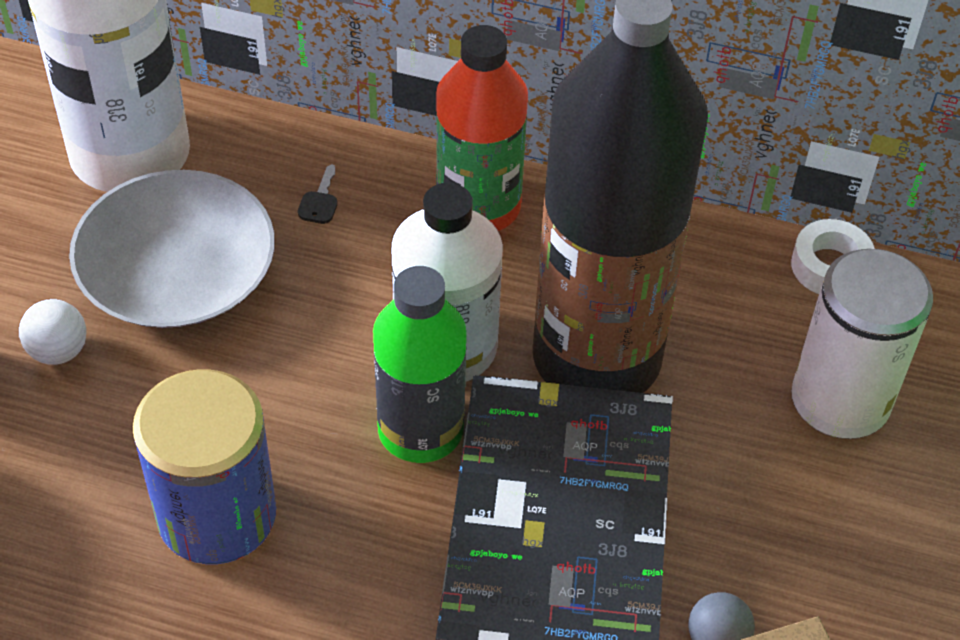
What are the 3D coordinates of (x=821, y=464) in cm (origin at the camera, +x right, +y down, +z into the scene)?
(22.0, 9.3, 107.9)

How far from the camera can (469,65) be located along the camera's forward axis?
1.083 meters

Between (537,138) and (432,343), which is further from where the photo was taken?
(537,138)

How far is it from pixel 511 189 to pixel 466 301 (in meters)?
0.149

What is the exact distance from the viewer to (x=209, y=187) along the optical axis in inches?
46.47

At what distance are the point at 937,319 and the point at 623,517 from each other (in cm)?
29.1

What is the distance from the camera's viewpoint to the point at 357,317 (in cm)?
114.3

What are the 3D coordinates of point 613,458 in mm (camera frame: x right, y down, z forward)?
(83, 86, 1043)

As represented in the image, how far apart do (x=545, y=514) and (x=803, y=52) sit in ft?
1.675

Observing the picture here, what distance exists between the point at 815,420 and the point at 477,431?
22.1 cm

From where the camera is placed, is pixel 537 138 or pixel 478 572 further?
pixel 537 138

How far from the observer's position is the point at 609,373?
1073 mm

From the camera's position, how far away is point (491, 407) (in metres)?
1.064

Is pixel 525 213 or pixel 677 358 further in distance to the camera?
pixel 525 213

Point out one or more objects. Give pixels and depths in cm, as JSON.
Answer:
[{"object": "key", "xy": [319, 201], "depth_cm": 120.0}, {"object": "bottle", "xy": [483, 126], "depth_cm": 110.2}]

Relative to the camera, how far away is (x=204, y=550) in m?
1.007

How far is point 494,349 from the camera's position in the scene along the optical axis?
111.6cm

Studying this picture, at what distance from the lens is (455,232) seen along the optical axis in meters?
1.017
